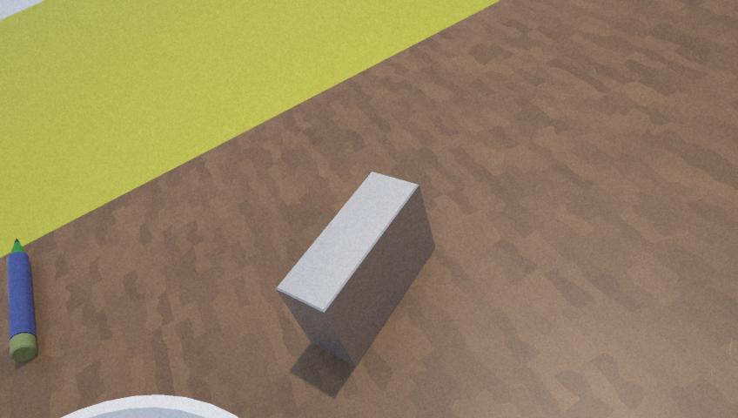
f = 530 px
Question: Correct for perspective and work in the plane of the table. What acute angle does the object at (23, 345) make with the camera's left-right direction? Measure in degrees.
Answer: 59 deg

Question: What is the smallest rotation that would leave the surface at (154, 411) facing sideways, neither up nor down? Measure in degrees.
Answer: 22 deg

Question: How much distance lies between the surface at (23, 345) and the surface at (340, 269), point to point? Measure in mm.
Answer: 224 millimeters

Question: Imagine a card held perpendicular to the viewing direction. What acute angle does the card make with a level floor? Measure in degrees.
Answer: 46 deg

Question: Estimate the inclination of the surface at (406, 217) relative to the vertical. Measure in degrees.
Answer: 0 deg

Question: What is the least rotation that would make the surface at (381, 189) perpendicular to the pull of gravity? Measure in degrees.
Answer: 0 deg

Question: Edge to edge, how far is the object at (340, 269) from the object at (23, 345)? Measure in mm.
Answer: 185 millimeters

